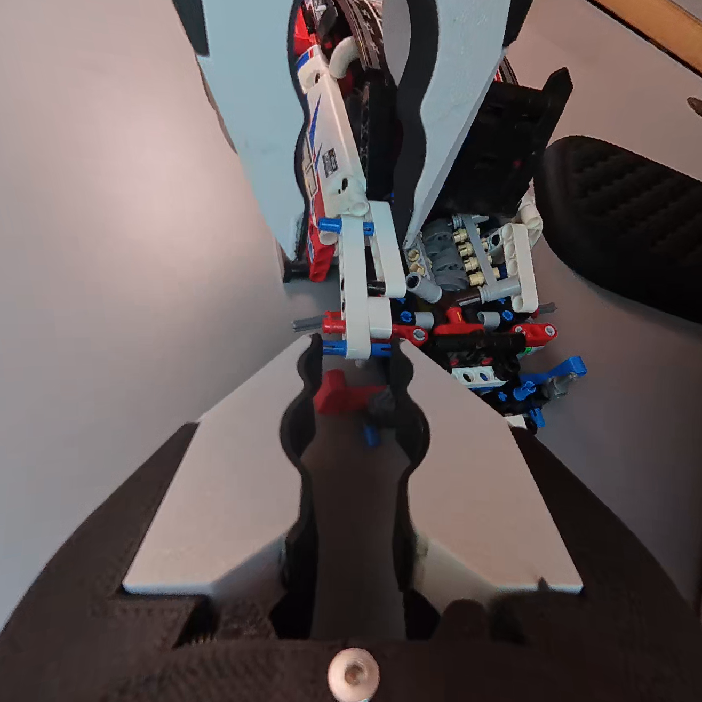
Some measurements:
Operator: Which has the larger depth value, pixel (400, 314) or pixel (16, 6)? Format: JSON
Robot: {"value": "pixel (16, 6)"}
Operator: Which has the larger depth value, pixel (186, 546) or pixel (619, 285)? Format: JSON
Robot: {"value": "pixel (619, 285)"}
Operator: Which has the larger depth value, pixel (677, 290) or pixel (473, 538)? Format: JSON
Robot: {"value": "pixel (677, 290)"}
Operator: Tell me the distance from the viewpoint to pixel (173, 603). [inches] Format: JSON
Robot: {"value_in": 2.3}
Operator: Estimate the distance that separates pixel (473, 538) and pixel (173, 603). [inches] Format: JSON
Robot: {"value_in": 1.8}
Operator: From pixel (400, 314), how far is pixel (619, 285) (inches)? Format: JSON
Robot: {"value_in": 6.4}
